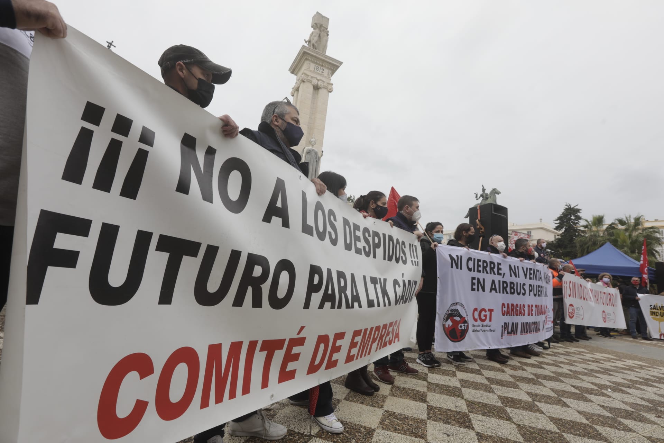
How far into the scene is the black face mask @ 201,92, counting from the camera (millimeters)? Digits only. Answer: 1624
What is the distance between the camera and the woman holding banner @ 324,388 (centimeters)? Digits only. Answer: 197
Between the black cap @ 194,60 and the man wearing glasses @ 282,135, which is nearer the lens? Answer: black cap
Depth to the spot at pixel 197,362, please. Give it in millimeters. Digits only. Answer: 1256
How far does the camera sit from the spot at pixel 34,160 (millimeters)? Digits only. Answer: 982
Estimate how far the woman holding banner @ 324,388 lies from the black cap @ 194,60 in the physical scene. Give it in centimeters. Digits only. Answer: 174
